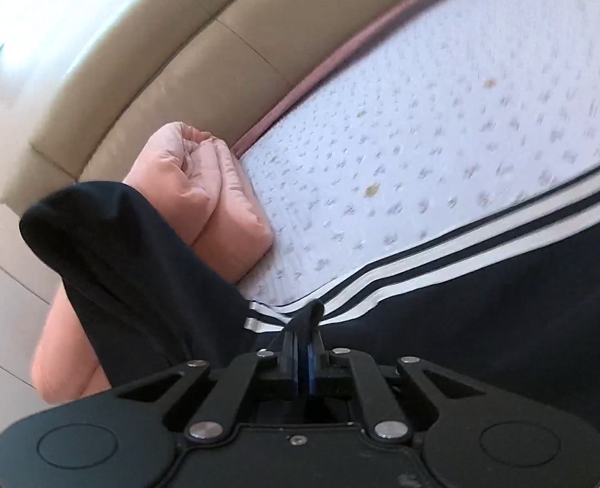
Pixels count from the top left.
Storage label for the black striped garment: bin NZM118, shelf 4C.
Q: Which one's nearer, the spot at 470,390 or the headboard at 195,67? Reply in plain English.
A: The closer one is the spot at 470,390.
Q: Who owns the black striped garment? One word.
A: Unknown
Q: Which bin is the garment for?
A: The garment should go in bin NZM118.
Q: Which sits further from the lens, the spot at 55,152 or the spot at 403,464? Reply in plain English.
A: It's the spot at 55,152.
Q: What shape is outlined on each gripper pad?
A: A rounded oval
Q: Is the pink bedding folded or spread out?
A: The pink bedding is folded up.
